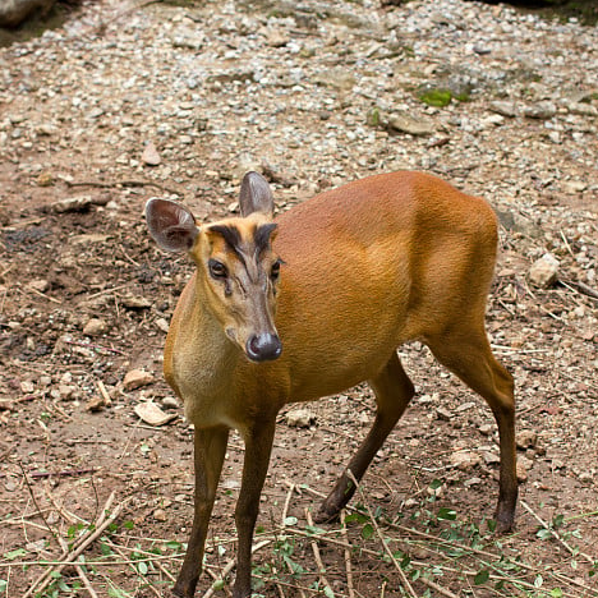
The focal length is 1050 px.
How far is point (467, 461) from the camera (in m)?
6.29
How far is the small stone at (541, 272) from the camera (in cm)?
764.1
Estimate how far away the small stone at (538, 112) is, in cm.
956.6
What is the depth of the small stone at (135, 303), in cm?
722.3
